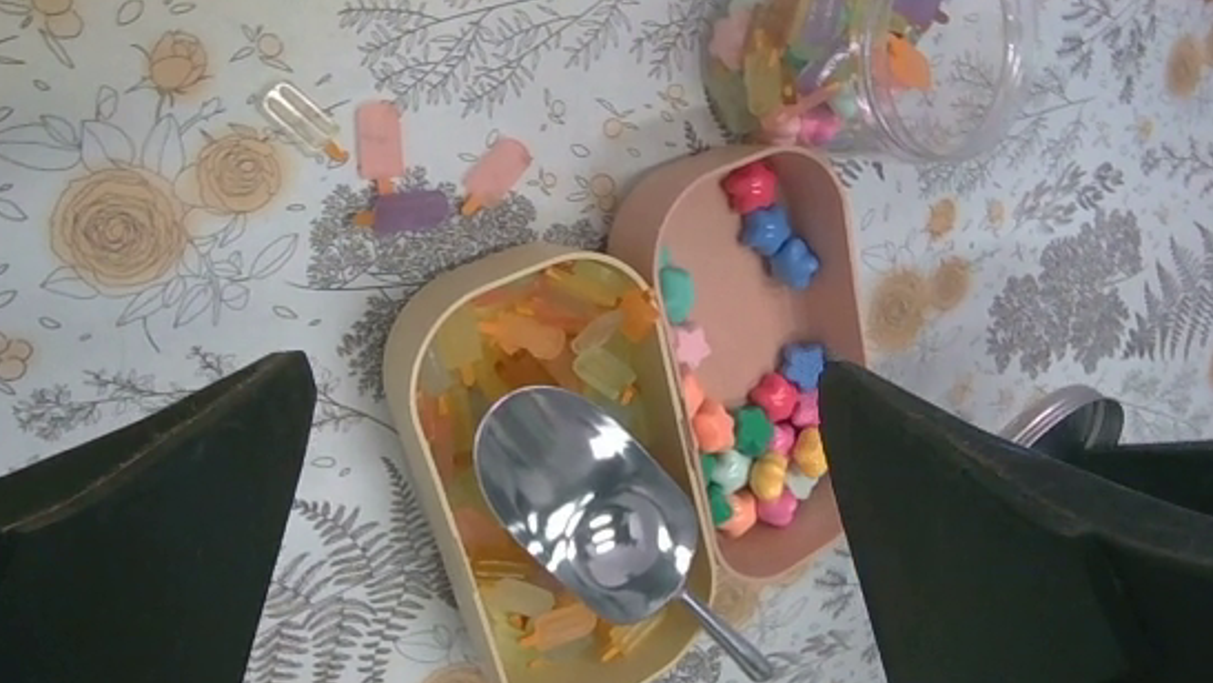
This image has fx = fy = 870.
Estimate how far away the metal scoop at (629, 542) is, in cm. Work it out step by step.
Physical span ~ 5.7 cm
Endpoints: (577, 595), (682, 490)
Apparent span = sqrt((682 - 577)**2 + (595 - 490)**2) = 148 px
Distance from the camera = focal length * physical span / apparent span = 870 * 5.7 / 148 = 33.5 cm
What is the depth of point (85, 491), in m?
0.09
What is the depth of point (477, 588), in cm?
34.3
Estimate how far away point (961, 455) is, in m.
0.10
